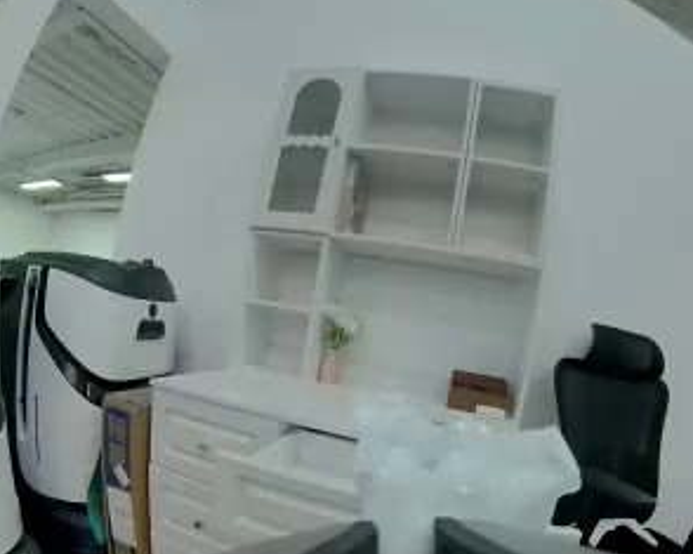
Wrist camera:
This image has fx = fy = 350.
Tell me how far into the scene the point at (x=621, y=456) sits, measured from the camera. I need it in m. A rough figure will do.

0.9

Which one is more in the foreground, the point at (x=107, y=185) or the point at (x=621, y=352)?

point at (x=621, y=352)

How far does the point at (x=585, y=135) lie from the point of view of this shot? I need it in m. A rough figure will do.

1.2

